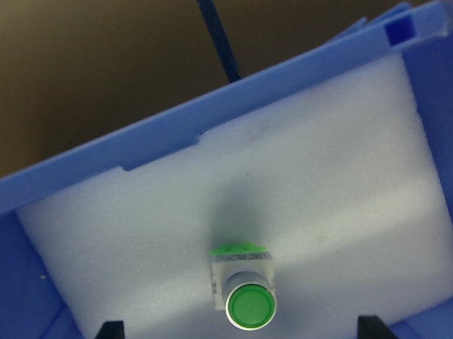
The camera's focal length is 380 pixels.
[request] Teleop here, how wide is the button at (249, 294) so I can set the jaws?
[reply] Approx. 1.3 inches
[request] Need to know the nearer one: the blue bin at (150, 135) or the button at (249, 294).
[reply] The blue bin
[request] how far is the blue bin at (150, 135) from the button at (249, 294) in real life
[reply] Approx. 5.3 inches
